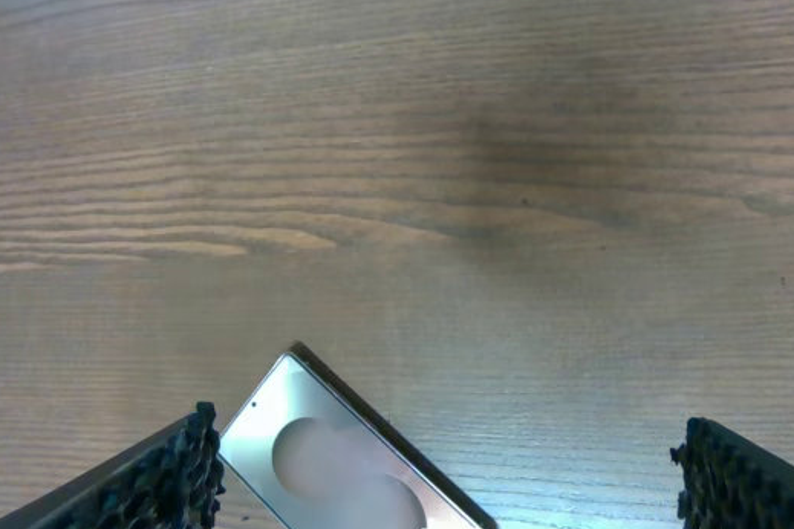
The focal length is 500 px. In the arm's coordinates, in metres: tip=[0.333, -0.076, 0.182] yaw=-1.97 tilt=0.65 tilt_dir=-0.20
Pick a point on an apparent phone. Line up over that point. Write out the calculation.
Apparent phone: at (341, 477)
Spot straight below the gripper: (510, 391)
Error right in the picture ≈ -0.095 m
Error up in the picture ≈ -0.050 m
Picture right, in the arm's axes = (cos(yaw), sin(yaw)) = (cos(-1.97), sin(-1.97)) = (-0.389, -0.921)
Picture up, in the arm's axes = (-sin(yaw), cos(yaw)) = (0.921, -0.389)
Move = error right · picture right + error up · picture up = -0.095 · (-0.389, -0.921) + (-0.050) · (0.921, -0.389) = (-0.009, 0.107) m
Goal = tip + move = (0.333, -0.076) + (-0.009, 0.107) = (0.324, 0.031) m
Distance to move = √((-0.009)² + 0.107²) = 0.107 m
Lined up before the move (within 0.02 m)? 0.107 ≥ 0.02, so no
